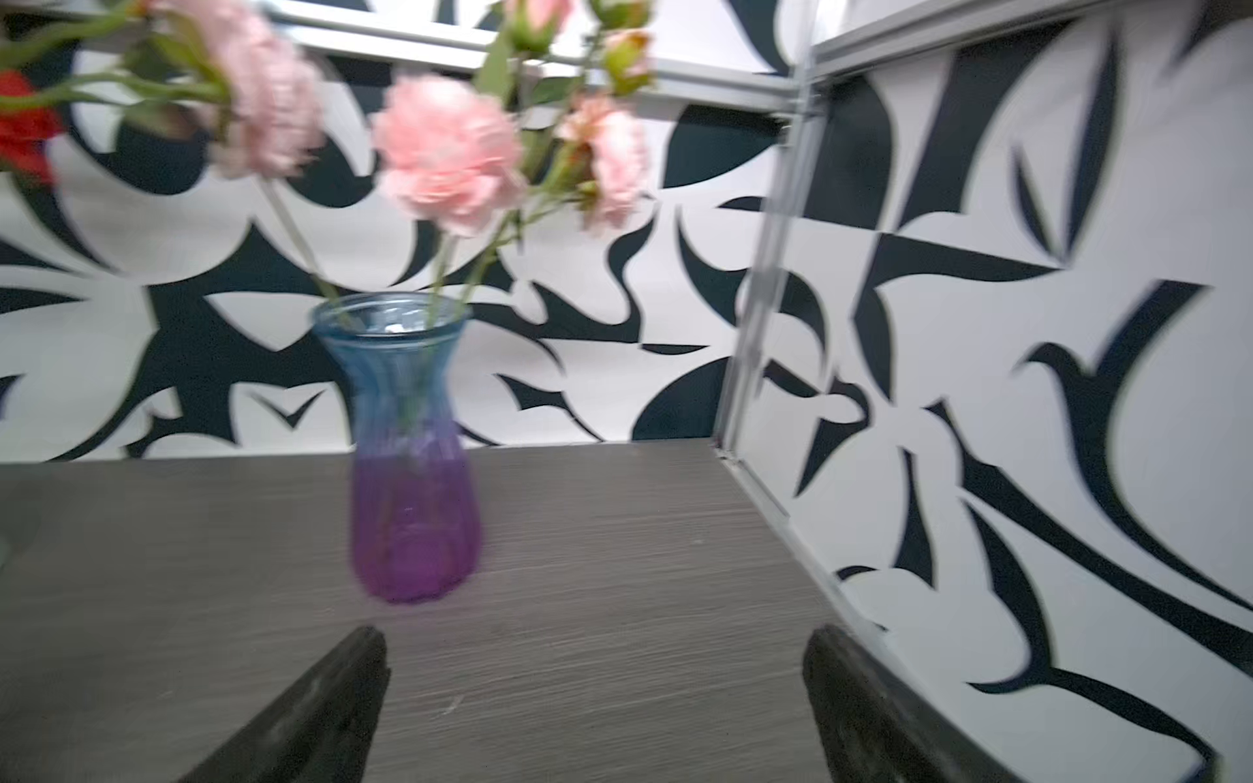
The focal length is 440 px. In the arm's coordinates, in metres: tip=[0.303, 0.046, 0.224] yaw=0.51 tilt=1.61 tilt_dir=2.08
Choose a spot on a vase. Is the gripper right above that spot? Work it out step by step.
Vase: pixel (389, 335)
Going straight down, the gripper lands: below the image
Offset right in the image ≈ -0.126 m
Offset up in the image ≈ 0.194 m
Image right, in the arm's axes = (cos(yaw), sin(yaw)) = (cos(0.51), sin(0.51)) = (0.873, 0.488)
Image up, in the arm's axes = (-sin(yaw), cos(yaw)) = (-0.488, 0.873)
Move = offset right * image right + offset up * image up = -0.126 * (0.873, 0.488) + 0.194 * (-0.488, 0.873) = (-0.205, 0.108) m
Goal = tip + move = (0.303, 0.046) + (-0.205, 0.108) = (0.098, 0.154) m
Distance to move = sqrt((-0.205)^2 + 0.108^2) = 0.232 m
Lined up (within 0.02 m)? 0.232 >= 0.02, so no
